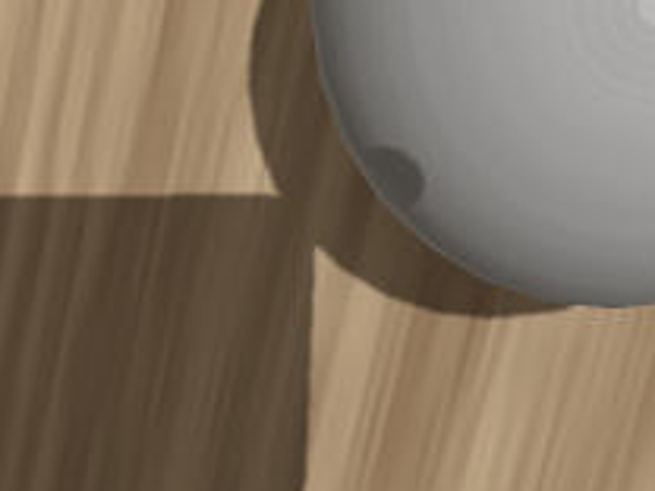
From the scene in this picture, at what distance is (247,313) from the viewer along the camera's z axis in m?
0.160

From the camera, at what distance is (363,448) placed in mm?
162

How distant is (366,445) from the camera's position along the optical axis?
16.2 cm

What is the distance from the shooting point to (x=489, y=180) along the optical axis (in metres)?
0.104

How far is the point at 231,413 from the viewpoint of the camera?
163 millimetres

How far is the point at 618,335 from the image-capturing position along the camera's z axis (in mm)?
156

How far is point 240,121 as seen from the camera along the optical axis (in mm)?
156
